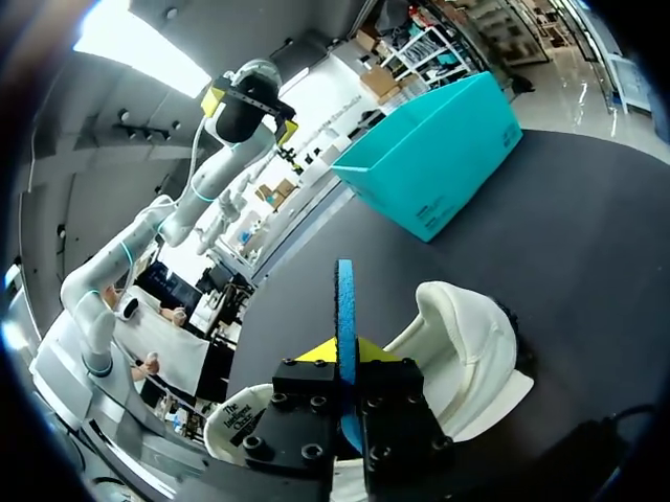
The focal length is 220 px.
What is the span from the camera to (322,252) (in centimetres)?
60.6

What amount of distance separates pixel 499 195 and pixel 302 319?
432mm

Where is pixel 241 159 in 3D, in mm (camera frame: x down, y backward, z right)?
(-234, -441, -257)

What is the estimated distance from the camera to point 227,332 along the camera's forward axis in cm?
413.2

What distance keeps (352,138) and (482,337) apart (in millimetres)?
4590

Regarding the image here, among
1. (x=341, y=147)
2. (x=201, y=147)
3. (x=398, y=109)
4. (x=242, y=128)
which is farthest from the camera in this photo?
(x=201, y=147)

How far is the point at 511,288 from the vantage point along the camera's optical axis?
0.17 m

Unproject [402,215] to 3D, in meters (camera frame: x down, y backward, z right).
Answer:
(-0.058, -0.298, 0.074)

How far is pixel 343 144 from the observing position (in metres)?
2.12

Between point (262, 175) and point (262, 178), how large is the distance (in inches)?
2.62

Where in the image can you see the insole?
(343, 303)

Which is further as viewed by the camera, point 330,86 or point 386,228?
point 330,86

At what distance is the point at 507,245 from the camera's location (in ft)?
0.67

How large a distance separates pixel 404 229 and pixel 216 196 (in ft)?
1.60

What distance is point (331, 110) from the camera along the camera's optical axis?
3810 mm

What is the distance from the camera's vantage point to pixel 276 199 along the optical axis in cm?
425.2

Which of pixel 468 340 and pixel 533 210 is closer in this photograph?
pixel 468 340

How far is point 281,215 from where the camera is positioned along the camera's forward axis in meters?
2.14
